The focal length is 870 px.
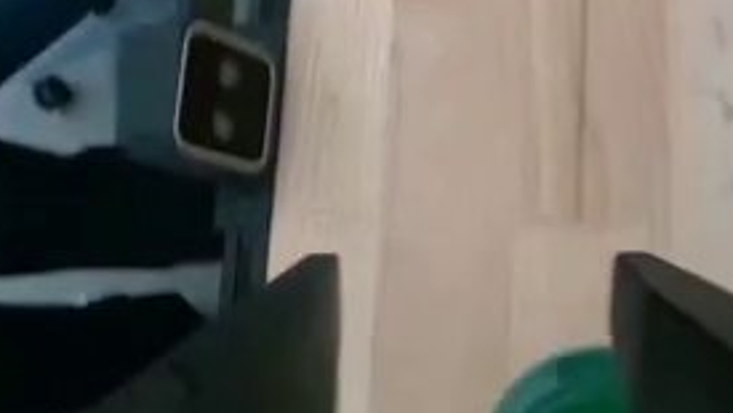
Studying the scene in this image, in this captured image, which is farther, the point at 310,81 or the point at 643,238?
the point at 310,81

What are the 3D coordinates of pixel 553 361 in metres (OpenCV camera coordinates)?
(0.032, 0.026, 0.147)

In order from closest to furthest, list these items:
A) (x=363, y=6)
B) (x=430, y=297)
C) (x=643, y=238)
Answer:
(x=643, y=238) → (x=430, y=297) → (x=363, y=6)

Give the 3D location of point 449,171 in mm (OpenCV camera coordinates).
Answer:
(27, -12, 278)

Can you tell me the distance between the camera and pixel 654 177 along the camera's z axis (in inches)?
9.65

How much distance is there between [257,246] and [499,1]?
0.120m

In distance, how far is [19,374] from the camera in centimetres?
89.9

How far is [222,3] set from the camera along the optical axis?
0.982 ft

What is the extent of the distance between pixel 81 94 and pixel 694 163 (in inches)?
57.09

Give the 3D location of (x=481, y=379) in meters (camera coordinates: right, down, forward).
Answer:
(0.035, 0.051, 0.263)

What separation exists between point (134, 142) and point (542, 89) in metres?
0.132

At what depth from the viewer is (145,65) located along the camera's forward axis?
0.927 ft

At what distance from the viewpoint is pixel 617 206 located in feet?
0.819

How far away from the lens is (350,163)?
29.7 centimetres

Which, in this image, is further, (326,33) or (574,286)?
(326,33)

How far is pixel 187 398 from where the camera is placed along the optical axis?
69 millimetres

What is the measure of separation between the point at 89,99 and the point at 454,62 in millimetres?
1364

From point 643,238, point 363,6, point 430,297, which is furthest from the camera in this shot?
point 363,6

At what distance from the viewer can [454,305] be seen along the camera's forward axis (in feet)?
0.888

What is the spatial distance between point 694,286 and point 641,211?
0.157 metres

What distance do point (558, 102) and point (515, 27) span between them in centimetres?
3.0

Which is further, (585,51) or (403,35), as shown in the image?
(403,35)

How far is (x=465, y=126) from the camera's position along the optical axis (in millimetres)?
277
